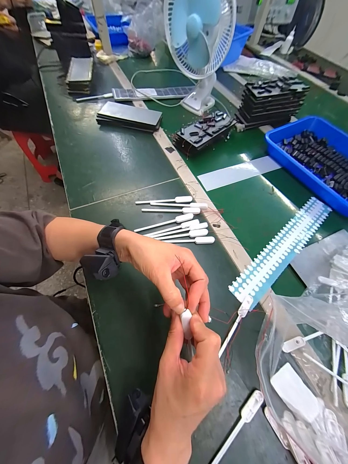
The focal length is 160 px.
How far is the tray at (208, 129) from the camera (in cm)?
51.6
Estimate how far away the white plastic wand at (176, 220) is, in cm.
38.3
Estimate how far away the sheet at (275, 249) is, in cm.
38.8
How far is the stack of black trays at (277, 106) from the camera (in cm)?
57.4
